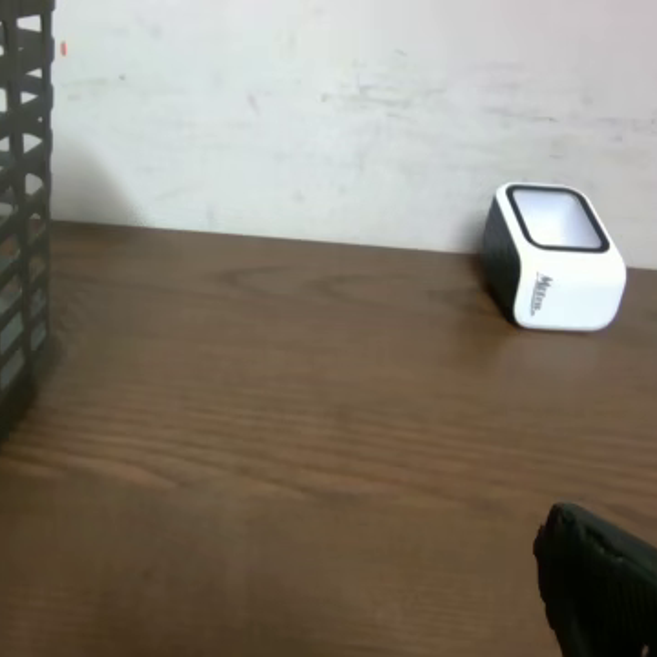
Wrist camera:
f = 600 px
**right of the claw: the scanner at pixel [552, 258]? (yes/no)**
Yes.

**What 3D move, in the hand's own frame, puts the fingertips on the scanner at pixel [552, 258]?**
0.235 m to the right, 0.079 m down, 0.364 m forward.

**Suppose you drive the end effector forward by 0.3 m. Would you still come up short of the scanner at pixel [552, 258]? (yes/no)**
Yes.

